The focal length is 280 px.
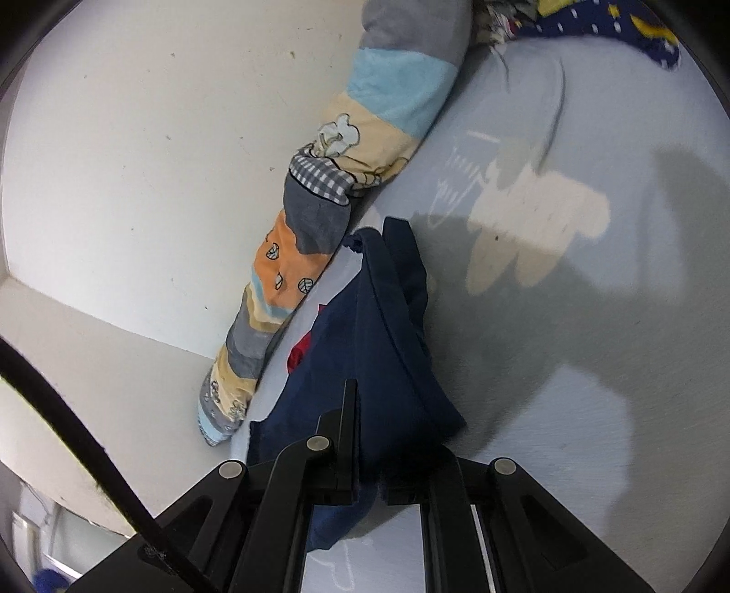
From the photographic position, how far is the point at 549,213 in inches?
6.18

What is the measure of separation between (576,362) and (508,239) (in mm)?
109

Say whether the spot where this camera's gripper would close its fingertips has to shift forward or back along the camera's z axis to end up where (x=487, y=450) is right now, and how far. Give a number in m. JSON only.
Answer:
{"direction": "forward", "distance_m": 0.024}

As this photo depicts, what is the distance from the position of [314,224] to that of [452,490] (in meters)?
0.47

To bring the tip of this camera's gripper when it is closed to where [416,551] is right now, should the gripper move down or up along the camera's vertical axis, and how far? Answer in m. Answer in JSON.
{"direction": "down", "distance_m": 0.152}

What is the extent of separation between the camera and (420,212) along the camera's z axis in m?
0.31

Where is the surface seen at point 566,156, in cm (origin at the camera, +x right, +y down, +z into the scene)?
(15.6, -12.0, 14.5)

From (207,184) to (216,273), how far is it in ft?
1.33

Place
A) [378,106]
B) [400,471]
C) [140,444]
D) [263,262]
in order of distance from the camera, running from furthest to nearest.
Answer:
[140,444] → [263,262] → [378,106] → [400,471]

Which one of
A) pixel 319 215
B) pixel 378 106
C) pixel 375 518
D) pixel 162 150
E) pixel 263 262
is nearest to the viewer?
pixel 375 518

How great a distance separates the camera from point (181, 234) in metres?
0.95

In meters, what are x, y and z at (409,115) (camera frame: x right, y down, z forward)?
(0.068, -0.283, 0.323)

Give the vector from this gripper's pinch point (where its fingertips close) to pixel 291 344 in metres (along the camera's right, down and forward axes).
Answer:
(-0.160, 0.033, 0.483)

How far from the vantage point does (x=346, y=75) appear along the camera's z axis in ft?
2.30

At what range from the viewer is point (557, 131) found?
152mm

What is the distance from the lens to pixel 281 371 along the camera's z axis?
63.7cm

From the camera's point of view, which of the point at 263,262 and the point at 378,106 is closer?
the point at 378,106

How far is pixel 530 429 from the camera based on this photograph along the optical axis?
0.13 meters

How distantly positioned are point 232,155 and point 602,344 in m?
1.10

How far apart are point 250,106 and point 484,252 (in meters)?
0.96

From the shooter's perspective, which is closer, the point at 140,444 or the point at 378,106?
the point at 378,106

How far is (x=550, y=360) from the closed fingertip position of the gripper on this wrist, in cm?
11.0

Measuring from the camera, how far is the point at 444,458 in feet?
0.24

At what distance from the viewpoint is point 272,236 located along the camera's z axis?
0.59 meters

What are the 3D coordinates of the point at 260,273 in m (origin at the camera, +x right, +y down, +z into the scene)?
(-0.236, -0.092, 0.612)

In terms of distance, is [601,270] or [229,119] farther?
[229,119]

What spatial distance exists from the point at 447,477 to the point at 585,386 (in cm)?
10.8
